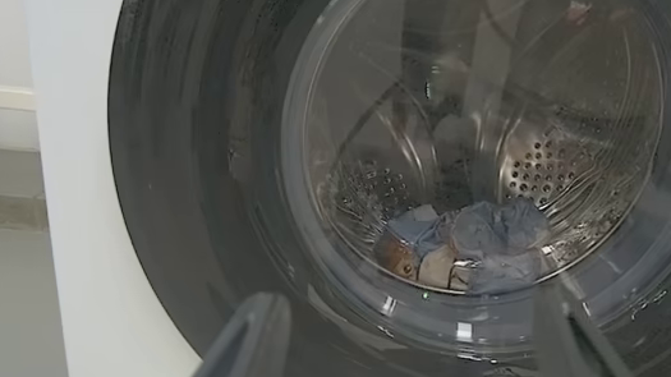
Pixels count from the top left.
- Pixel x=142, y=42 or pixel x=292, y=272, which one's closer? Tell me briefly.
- Of pixel x=292, y=272 and pixel x=142, y=42, nearest the camera position is pixel x=142, y=42.
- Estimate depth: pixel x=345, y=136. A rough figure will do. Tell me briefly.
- In this image, the depth of pixel x=345, y=136 is roughly 0.42 m.
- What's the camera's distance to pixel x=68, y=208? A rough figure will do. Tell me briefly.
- Pixel x=68, y=208 appears at a camera distance of 0.43 m.
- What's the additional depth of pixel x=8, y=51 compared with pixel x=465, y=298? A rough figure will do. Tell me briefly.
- Behind pixel x=465, y=298, at a greater camera distance, sits pixel x=8, y=51, by 0.62 m.
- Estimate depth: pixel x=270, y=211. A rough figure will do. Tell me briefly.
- Seen from the camera, pixel x=270, y=211 lies at a depth of 0.41 m.
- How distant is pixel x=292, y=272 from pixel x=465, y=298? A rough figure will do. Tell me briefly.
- Pixel x=465, y=298 and pixel x=292, y=272 are 0.15 m apart.
